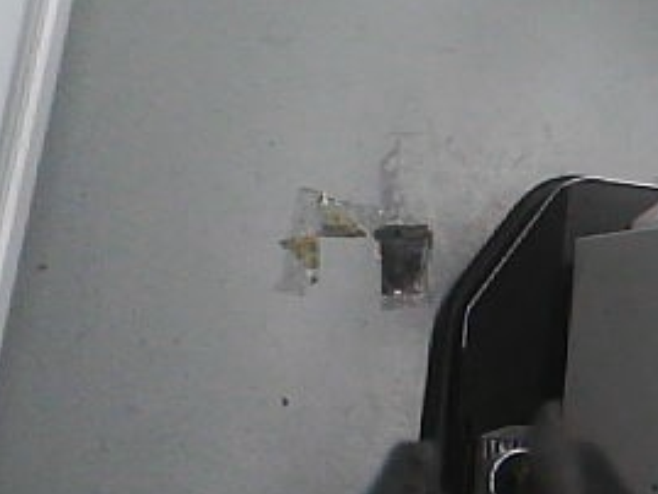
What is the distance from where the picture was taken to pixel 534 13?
3.800 feet

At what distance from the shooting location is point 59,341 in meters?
1.070

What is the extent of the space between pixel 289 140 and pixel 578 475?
1023 mm

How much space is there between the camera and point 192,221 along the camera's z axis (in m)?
1.098

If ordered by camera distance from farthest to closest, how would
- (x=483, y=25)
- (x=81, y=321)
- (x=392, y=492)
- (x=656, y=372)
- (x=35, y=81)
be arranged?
(x=483, y=25), (x=81, y=321), (x=656, y=372), (x=35, y=81), (x=392, y=492)

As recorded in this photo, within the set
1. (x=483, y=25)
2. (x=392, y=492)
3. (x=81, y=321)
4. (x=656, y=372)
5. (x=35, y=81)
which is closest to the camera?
(x=392, y=492)

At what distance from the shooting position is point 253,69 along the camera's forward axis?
1134 mm

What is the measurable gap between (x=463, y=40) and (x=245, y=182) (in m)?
0.250

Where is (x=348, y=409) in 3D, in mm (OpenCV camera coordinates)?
(17, 144, 1066)

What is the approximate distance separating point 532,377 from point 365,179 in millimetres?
267

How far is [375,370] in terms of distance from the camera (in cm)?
107.4

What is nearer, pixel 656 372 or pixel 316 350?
pixel 656 372

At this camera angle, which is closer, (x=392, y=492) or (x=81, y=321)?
(x=392, y=492)

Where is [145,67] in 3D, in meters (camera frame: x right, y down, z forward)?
(-0.164, -0.164, 1.132)

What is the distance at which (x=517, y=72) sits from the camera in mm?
1143

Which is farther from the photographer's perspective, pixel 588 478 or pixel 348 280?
pixel 348 280

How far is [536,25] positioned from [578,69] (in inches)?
2.34

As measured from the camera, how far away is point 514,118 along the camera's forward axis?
3.717ft

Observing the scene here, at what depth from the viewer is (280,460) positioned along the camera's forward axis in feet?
3.461

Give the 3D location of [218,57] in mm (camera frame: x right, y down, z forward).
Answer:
(-100, -175, 1136)

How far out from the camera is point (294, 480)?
1052 millimetres

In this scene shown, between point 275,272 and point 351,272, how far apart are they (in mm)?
67

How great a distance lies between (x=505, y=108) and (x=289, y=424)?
0.358m
